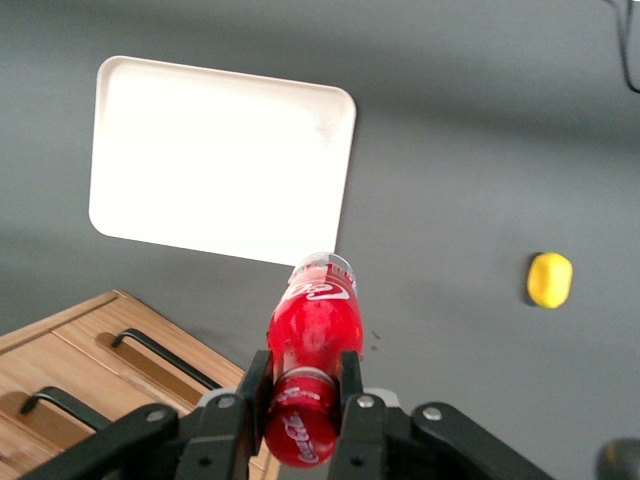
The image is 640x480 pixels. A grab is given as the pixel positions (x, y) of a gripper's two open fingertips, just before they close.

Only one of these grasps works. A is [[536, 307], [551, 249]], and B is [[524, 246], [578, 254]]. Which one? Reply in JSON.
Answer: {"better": "A", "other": "slips"}

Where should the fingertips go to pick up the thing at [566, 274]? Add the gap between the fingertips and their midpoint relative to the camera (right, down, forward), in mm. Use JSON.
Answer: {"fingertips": [[517, 278], [576, 275]], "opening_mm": 86, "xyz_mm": [328, 54, 566]}

